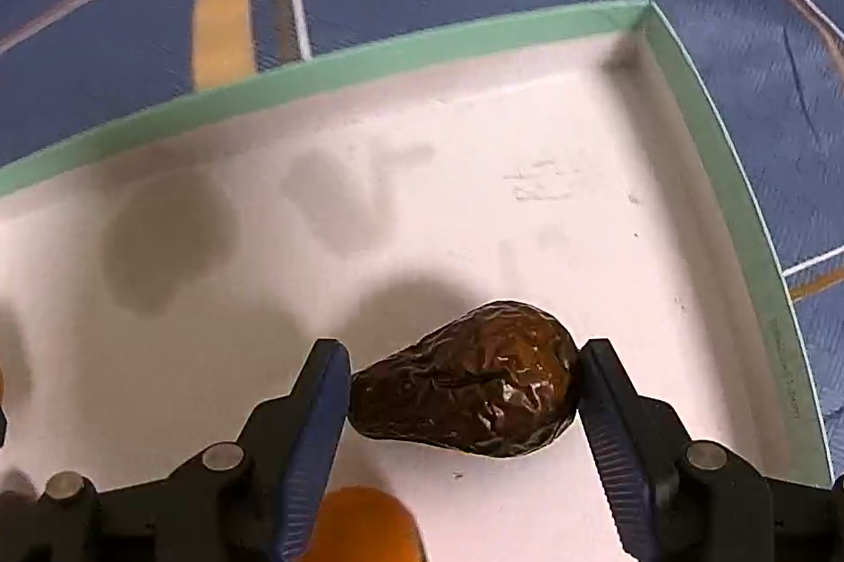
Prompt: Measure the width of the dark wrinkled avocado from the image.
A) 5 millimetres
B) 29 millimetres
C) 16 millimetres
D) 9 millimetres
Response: B)

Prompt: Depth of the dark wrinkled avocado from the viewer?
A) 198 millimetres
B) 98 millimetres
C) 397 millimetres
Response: B)

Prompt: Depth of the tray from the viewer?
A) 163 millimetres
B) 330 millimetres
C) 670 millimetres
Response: A)

